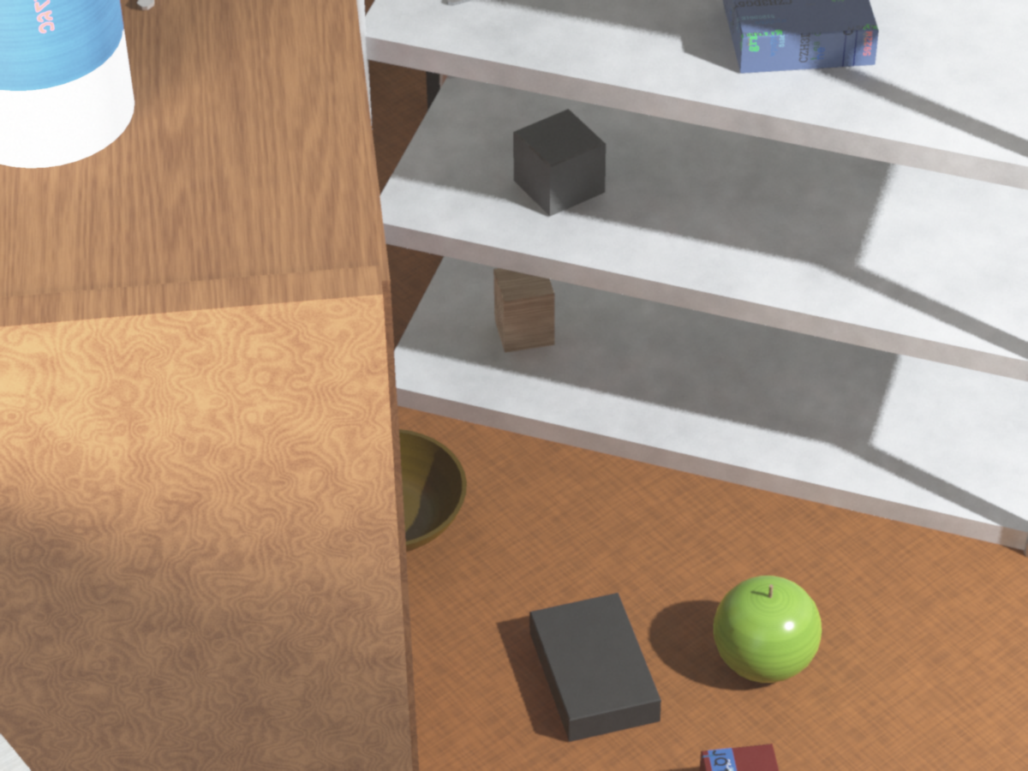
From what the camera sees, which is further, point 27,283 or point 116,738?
point 116,738

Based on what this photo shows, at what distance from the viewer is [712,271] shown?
1665 mm

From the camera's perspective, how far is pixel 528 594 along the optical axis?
5.557 ft

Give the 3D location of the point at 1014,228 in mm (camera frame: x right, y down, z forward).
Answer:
(327, -103, 1691)

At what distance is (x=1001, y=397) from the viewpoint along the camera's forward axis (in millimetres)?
1794

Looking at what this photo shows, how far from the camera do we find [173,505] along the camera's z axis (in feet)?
3.586

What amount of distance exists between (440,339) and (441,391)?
2.07 inches

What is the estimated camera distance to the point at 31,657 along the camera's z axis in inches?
45.31

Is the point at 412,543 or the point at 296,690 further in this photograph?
the point at 412,543

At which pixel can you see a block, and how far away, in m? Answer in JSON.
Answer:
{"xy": [523, 310], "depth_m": 1.805}

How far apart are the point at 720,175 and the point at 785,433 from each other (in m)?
0.184

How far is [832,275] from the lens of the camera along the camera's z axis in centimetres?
166.1

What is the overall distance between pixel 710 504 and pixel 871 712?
200 mm

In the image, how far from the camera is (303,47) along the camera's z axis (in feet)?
3.732

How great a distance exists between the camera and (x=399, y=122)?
2.043 m

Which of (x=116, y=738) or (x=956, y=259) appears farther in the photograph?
(x=956, y=259)

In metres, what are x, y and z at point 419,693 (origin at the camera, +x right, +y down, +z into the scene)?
(-0.060, 0.194, 1.637)

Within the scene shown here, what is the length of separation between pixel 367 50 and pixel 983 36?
1.241ft
